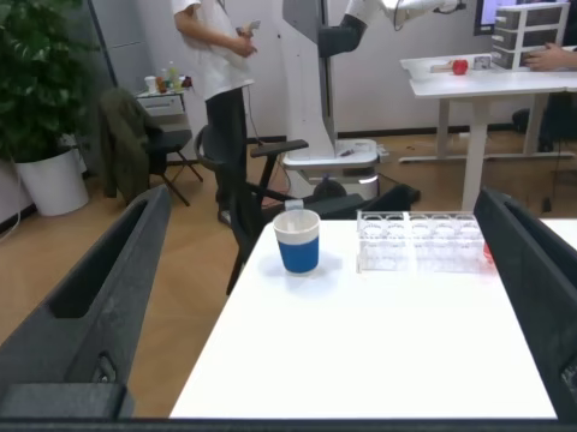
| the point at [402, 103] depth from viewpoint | 3.35 m |
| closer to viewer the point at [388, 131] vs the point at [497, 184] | The point at [497, 184] |
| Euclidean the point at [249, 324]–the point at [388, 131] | 3.23 m |
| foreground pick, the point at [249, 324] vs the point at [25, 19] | The point at [249, 324] |
